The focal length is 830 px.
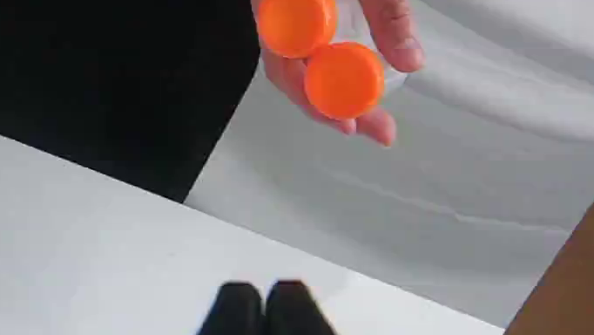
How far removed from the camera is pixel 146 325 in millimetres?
563

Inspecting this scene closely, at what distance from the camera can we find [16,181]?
64.7 centimetres

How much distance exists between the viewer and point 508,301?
152.2 cm

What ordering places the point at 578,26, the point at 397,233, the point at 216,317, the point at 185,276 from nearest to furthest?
1. the point at 216,317
2. the point at 185,276
3. the point at 578,26
4. the point at 397,233

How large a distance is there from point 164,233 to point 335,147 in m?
0.673

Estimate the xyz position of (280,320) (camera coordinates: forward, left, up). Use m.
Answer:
(0.100, 0.002, -0.018)

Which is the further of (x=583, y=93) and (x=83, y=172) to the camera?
(x=583, y=93)

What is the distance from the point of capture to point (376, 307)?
2.352ft

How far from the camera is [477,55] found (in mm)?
1220

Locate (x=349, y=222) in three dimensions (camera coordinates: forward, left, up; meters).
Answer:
(1.416, -0.089, -0.094)

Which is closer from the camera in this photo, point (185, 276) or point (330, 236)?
point (185, 276)

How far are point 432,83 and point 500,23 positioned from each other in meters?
0.126

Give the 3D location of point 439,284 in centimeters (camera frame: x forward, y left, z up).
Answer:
(151.0, -25.6, -21.2)

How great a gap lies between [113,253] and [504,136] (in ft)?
2.682

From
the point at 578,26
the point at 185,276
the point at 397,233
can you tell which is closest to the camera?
the point at 185,276

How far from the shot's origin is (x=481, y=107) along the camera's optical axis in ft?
4.126

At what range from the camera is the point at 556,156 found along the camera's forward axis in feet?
4.305

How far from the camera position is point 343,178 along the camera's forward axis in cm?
136.0

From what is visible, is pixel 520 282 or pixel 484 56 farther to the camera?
pixel 520 282

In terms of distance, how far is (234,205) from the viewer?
1.368m

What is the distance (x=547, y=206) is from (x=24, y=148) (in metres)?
0.951

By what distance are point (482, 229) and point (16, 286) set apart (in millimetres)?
1029

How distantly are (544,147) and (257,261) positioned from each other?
2.409ft
